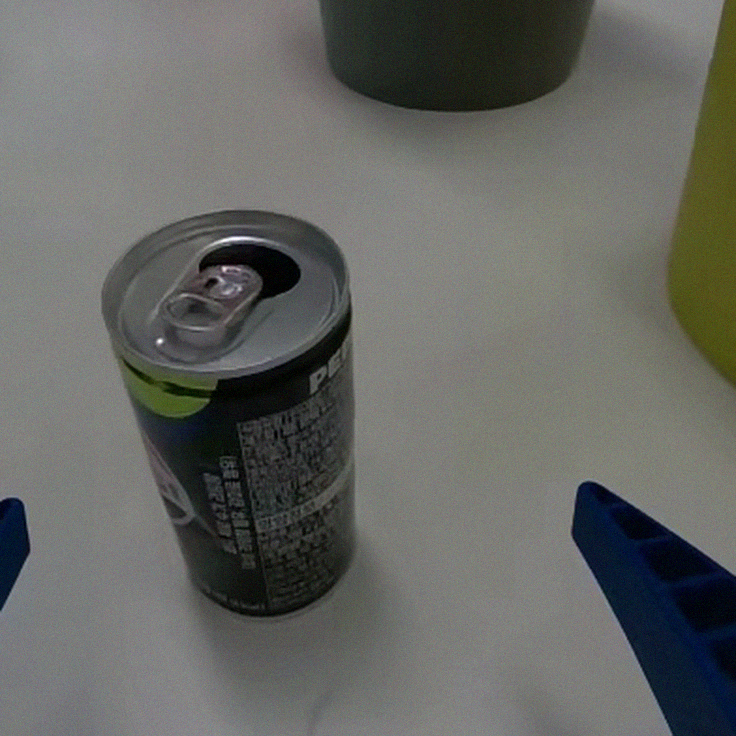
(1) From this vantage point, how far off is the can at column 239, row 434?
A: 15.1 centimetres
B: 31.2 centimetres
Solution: A
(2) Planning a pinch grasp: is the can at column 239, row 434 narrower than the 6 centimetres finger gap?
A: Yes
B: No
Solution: A
